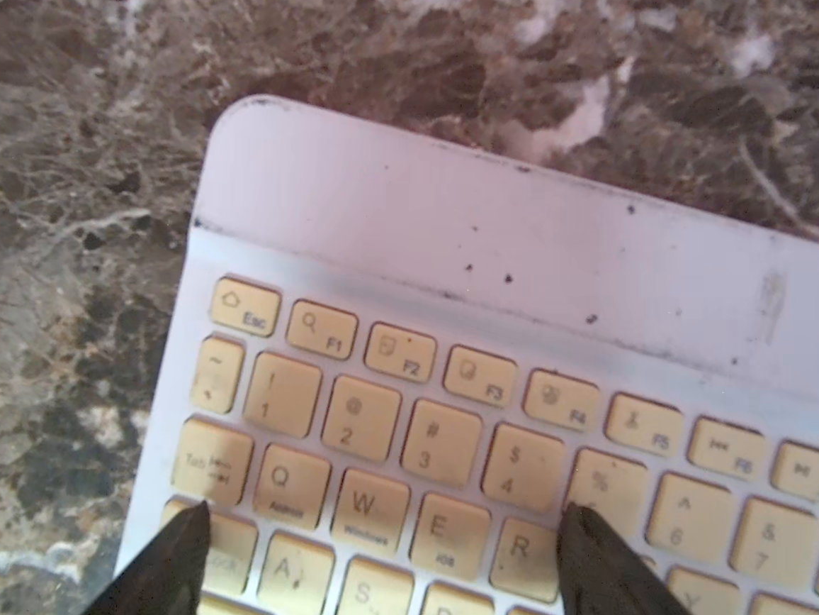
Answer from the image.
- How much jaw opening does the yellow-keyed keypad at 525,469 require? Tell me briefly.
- In reality, the yellow-keyed keypad at 525,469 is 1.6 cm wide.
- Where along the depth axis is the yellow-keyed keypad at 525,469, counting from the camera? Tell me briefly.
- The z-distance from the camera to the yellow-keyed keypad at 525,469 is 9.9 cm.
